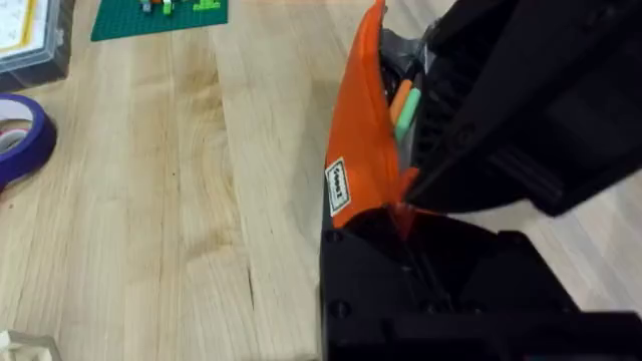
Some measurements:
The camera sees the point at [224, 57] at a depth of 39.7 centimeters.
The picture puts the point at [195, 115] at a depth of 35.8 centimeters.
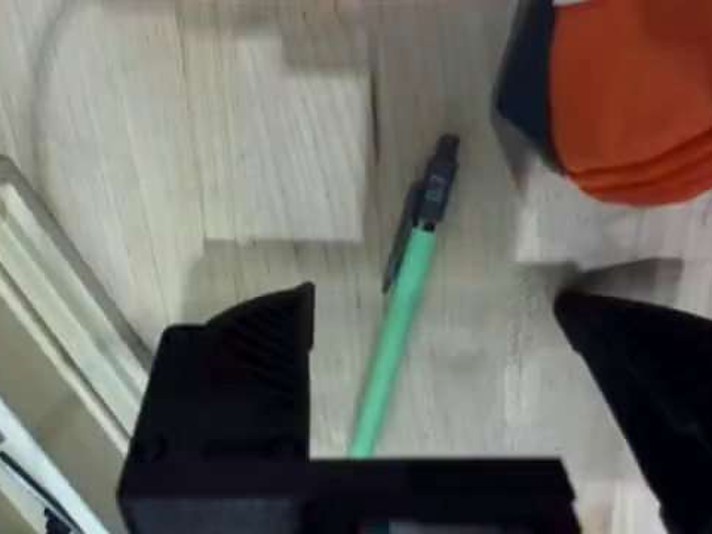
The camera sees the point at [648, 221] at a depth of 20.6 centimeters.
The picture puts the point at [460, 76] at a depth of 19.2 centimeters.
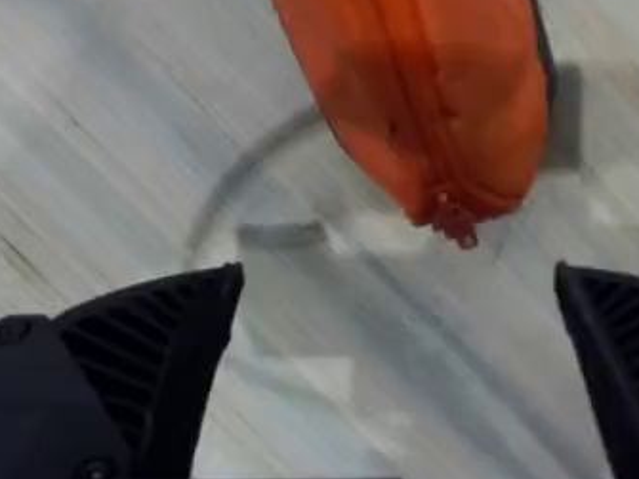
The camera sees the point at [168, 60] at a depth of 28.7 centimeters.
The picture puts the point at [391, 256] at a depth of 29.5 centimeters.
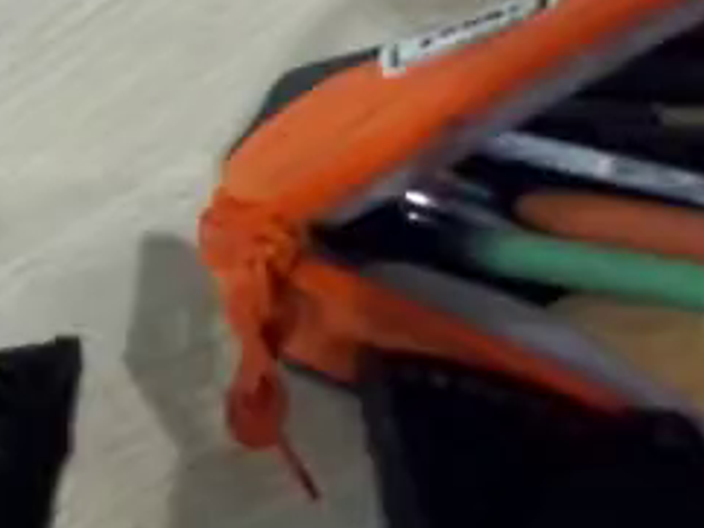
The camera sees the point at [118, 30] at a depth of 28.1 centimeters.
The picture puts the point at [503, 243] at a depth of 23.6 centimeters.
